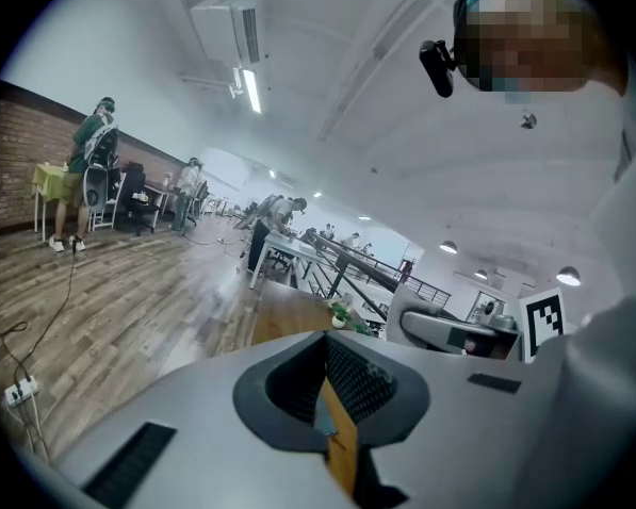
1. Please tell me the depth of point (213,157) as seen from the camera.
It's 375.9 centimetres away.
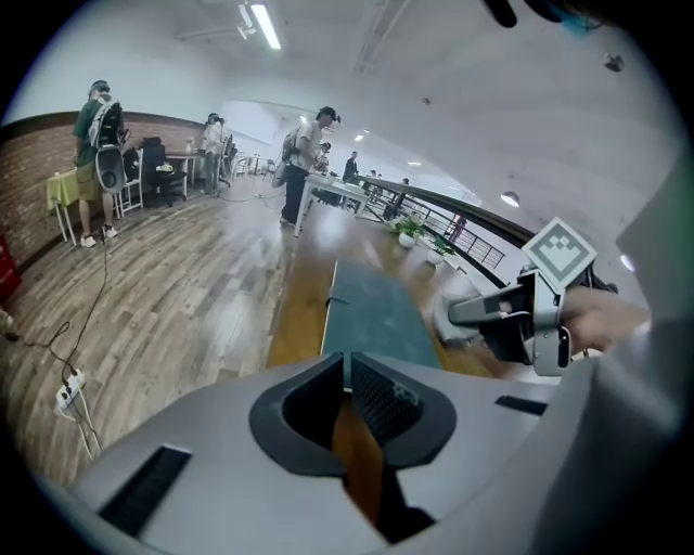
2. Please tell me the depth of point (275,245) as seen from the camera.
It's 171.0 centimetres away.
